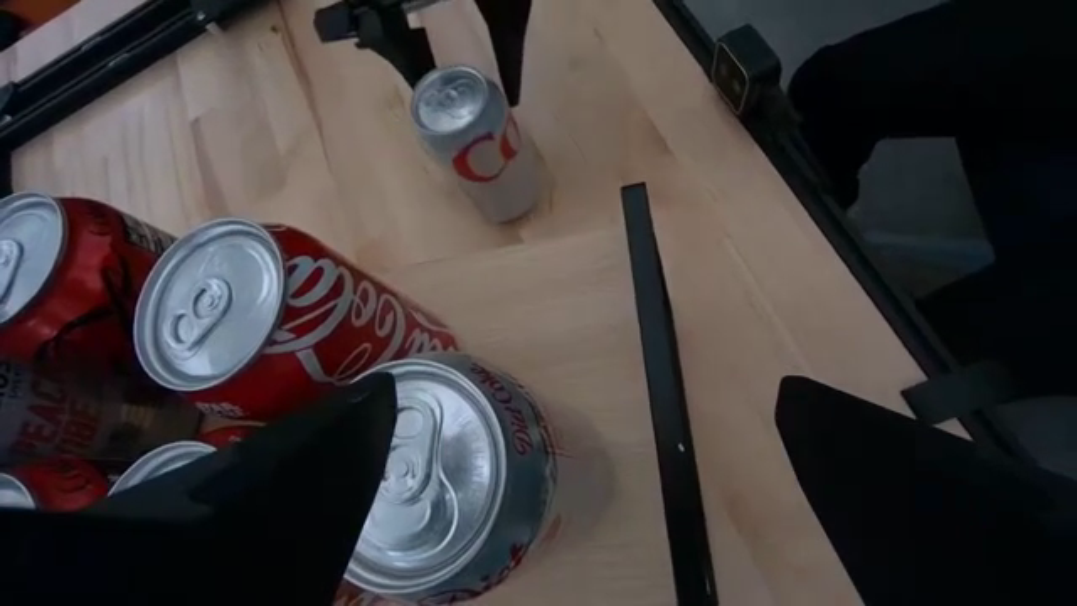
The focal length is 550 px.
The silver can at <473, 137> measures 5.1 centimeters across.
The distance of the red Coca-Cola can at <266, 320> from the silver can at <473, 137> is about 19.0 centimeters.
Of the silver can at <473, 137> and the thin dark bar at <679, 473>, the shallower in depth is the thin dark bar.
